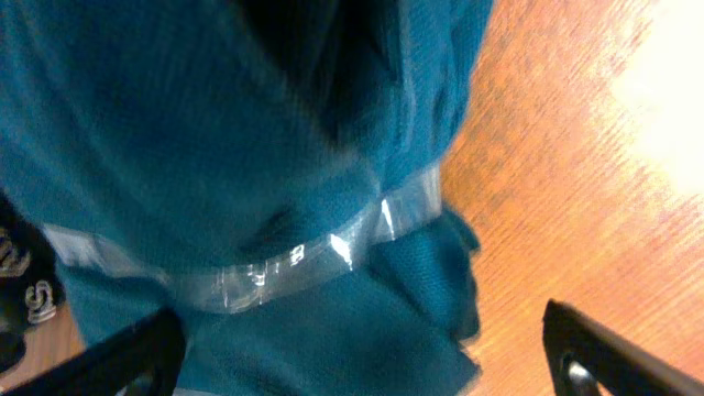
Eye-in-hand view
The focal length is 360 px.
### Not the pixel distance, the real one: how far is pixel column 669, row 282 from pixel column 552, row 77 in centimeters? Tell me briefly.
Estimated: 7.6 centimetres.

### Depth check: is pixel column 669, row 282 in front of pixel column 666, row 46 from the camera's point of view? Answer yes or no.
no

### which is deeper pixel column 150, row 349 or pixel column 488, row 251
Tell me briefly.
Pixel column 488, row 251 sits farther back.

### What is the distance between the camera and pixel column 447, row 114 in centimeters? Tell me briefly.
Maybe 10.9 centimetres.

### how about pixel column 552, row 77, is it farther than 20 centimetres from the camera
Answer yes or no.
no

